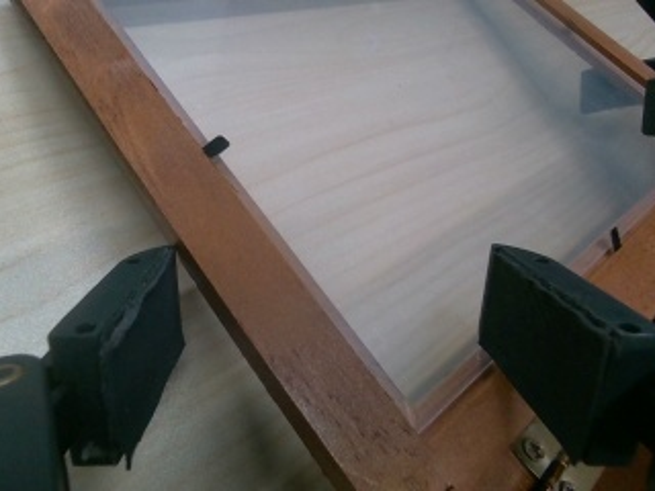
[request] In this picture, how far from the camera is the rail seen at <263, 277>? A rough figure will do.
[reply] It's about 9 cm away.
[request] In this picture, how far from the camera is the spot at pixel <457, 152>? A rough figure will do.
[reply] It's about 21 cm away.
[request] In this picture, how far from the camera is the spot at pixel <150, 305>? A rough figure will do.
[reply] It's about 8 cm away.
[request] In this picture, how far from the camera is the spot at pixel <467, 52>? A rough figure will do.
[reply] It's about 25 cm away.
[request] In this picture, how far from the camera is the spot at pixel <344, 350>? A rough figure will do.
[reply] It's about 8 cm away.
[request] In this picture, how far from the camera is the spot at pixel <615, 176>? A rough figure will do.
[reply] It's about 27 cm away.
